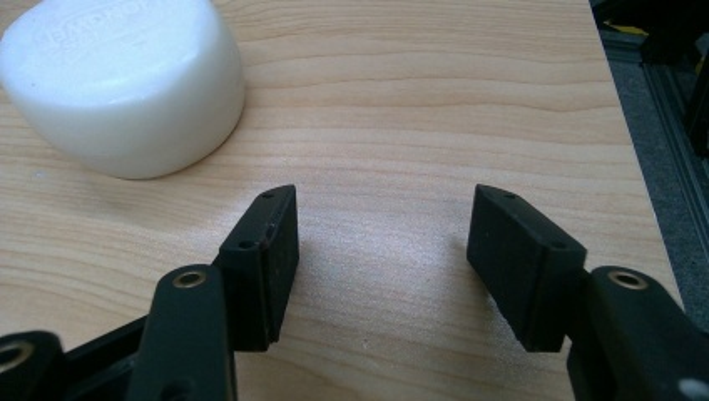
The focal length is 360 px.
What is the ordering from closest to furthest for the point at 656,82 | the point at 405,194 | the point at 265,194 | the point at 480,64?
the point at 265,194 < the point at 405,194 < the point at 480,64 < the point at 656,82

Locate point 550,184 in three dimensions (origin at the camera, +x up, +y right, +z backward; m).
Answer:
(0.005, 0.065, -0.120)

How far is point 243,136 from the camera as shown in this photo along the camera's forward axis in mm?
131

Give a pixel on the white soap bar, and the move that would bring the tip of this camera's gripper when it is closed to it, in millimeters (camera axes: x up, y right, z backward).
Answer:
[121,82], offset (38, -72, 15)

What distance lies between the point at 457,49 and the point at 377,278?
10.7 centimetres

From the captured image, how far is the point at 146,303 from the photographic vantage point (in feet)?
0.33

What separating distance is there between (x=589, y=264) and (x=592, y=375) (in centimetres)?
5.7

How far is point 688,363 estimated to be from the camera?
46mm

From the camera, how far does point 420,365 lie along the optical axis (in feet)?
0.31

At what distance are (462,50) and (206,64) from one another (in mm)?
104

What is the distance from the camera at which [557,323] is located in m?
0.07

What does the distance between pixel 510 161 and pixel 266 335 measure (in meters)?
0.10

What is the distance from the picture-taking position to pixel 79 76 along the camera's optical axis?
98 millimetres

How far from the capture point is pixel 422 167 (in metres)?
0.12

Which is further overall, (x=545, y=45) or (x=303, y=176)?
(x=545, y=45)

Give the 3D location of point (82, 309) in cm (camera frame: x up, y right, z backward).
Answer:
(-3.1, -7.6, -10.1)

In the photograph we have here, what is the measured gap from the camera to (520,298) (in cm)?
7.1

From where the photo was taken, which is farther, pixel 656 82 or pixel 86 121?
pixel 656 82
